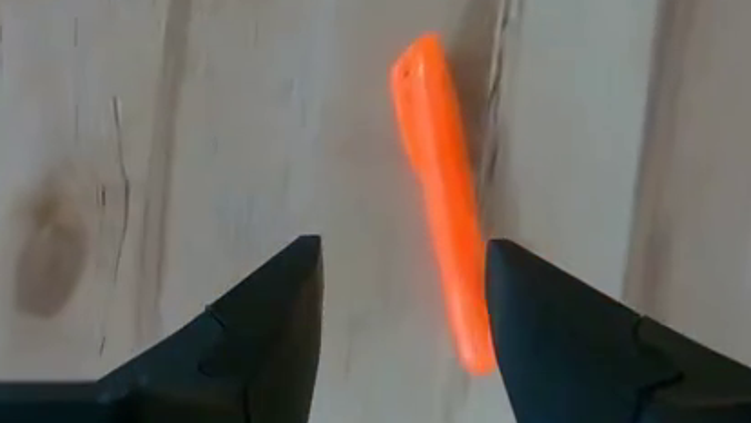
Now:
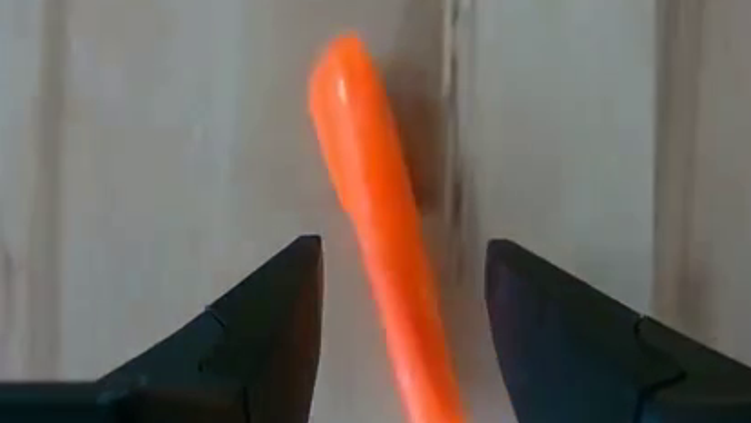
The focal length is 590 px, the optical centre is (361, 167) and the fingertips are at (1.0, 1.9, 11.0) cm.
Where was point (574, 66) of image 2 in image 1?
[589, 71]
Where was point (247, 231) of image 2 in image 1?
[330, 186]
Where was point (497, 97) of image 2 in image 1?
[531, 91]
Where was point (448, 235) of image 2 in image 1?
[484, 189]
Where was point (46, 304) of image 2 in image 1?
[158, 225]
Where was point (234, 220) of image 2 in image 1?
[321, 174]
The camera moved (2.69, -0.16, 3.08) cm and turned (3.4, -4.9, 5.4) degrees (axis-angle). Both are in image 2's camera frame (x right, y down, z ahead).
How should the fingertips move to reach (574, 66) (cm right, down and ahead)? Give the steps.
Match in image 1: (589, 71)
Lens distortion: small
With the camera's turn undone = (589, 71) rotated by (-3.4, 4.9, -5.4) degrees = (638, 80)
Parallax in x = 638 - 574 = 64 px
Pixels from centre = 638 - 361 = 277 px
Depth = (focal length * move right - pixels from centre * move ahead) / parallax = (590 * 2.69 - 277 * 3.08) / 64 = (1587.1 - 853.16) / 64 = 733.94 / 64 = 11.5 cm
Right of the camera = (x - centre x) * depth / focal length = (574 - 361) * 11.5 / 590 = 4.2 cm
Down from the camera = (y - centre y) * depth / focal length = (66 - 167) * 11.5 / 590 = -2.0 cm
Offset = (right, down, depth) - fingertips = (4.2, -2.0, 11.5) - (1.0, 1.9, 11.0) = (3.2, -3.9, 0.5) cm
Between the fingers? no
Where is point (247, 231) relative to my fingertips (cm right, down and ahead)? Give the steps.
Match in image 1: (330, 186)
Lens distortion: small
With the camera's turn undone = (330, 186) rotated by (-3.4, 4.9, -5.4) degrees = (384, 222)
Parallax in x = 384 - 247 = 137 px
Pixels from centre = 384 - 361 = 23 px
Depth = (focal length * move right - pixels from centre * move ahead) / parallax = (590 * 2.69 - 23 * 3.08) / 137 = (1587.1 - 70.84) / 137 = 1516.26 / 137 = 11.1 cm
Right of the camera = (x - centre x) * depth / focal length = (247 - 361) * 11.1 / 590 = -2.1 cm
Down from the camera = (y - centre y) * depth / focal length = (231 - 167) * 11.1 / 590 = 1.2 cm
Offset = (right, down, depth) - fingertips = (-2.1, 1.2, 11.1) - (1.0, 1.9, 11.0) = (-3.1, -0.7, 0.1) cm
Between the fingers? maybe
